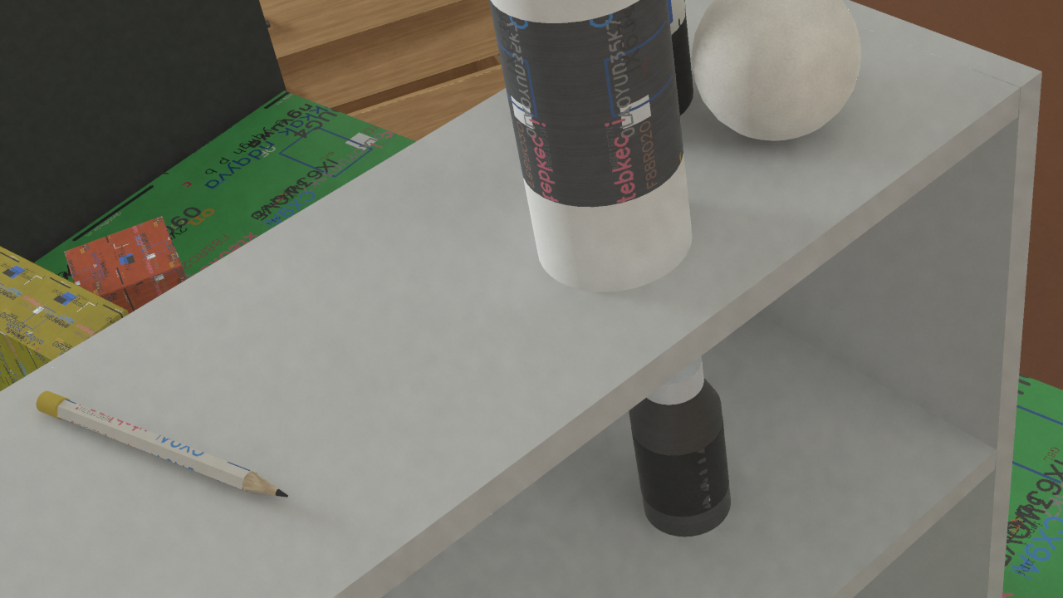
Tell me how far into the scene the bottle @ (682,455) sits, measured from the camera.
About 71.1 cm.
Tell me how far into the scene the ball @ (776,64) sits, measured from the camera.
About 57.5 cm.
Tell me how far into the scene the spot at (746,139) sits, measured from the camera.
About 62.5 cm.
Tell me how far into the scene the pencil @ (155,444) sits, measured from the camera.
About 52.8 cm.
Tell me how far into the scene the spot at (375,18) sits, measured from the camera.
About 232.6 cm.
